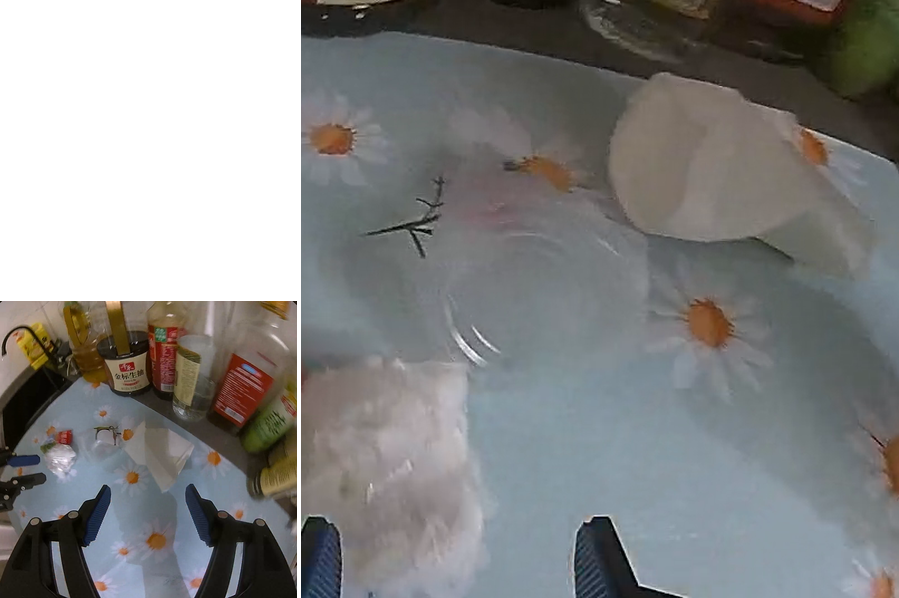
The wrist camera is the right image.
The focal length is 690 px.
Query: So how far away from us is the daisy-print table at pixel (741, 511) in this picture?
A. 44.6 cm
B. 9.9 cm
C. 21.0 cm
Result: C
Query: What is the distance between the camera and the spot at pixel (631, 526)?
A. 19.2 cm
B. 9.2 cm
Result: A
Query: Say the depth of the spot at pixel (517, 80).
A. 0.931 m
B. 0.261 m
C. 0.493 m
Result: B
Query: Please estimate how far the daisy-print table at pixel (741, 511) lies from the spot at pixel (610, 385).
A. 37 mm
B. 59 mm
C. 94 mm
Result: B
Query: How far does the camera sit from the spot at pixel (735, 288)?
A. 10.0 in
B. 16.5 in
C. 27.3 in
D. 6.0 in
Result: A
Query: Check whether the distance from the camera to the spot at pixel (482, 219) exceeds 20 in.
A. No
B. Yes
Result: A
